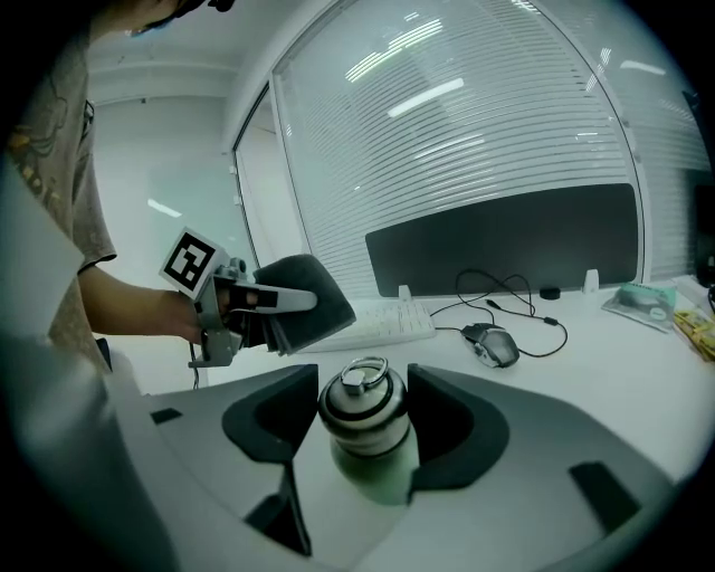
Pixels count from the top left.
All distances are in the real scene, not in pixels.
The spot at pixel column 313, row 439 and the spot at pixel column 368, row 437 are one hundred seventy-one millimetres apart.
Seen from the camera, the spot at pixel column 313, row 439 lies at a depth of one hundred seventy-one millimetres.
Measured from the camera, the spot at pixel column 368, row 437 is seventy-one millimetres away.
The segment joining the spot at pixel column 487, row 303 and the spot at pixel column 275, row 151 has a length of two thousand seven hundred twenty-six millimetres.
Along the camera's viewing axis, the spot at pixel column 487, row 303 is three hundred seventy millimetres out.
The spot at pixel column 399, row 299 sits five hundred seventy-eight millimetres from the camera.
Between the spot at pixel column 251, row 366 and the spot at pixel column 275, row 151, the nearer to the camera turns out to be the spot at pixel column 251, row 366.
